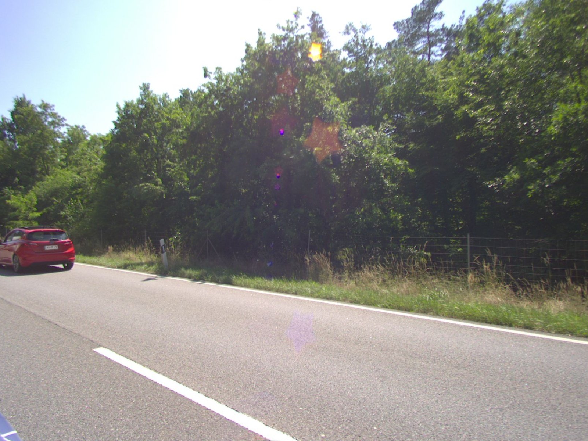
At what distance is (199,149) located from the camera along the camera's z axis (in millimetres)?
17823

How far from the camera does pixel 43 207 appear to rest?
40536 mm

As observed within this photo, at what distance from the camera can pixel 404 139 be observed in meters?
16.2

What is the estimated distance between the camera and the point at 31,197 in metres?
43.2

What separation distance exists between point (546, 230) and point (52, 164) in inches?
2213

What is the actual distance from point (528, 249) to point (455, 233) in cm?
287

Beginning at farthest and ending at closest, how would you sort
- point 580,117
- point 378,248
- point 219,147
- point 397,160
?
point 219,147 → point 397,160 → point 378,248 → point 580,117

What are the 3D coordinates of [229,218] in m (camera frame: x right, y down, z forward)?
(-2.52, -0.08, 14.00)

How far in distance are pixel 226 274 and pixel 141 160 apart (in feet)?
58.3

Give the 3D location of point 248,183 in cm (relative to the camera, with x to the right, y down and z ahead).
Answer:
(-228, -183, 1839)

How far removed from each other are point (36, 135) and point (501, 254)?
54.5 metres

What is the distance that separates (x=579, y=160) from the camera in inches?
387

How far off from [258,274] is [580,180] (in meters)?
8.90

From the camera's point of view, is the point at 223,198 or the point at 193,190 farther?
the point at 193,190

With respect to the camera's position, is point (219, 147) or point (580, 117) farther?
point (219, 147)

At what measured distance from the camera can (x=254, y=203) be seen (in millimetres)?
14097

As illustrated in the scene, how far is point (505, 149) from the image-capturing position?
47.1 ft

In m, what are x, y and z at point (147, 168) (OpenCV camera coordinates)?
(-10.85, -3.74, 26.38)

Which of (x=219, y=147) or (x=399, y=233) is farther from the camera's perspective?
(x=219, y=147)

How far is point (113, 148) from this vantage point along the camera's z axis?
23.2 metres

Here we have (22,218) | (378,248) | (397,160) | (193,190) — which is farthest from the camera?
(22,218)

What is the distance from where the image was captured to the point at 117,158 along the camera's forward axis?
2402 centimetres

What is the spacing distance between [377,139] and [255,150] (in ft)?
16.1
